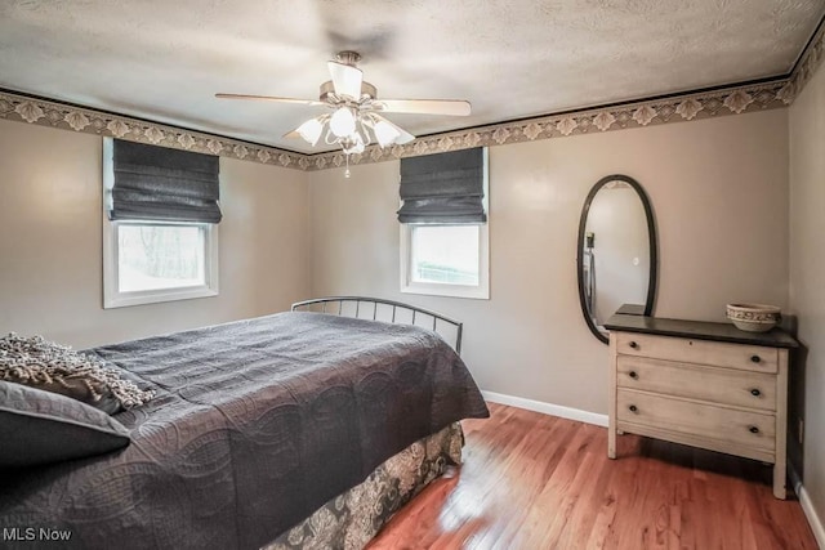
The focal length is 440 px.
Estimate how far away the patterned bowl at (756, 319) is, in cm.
245.3
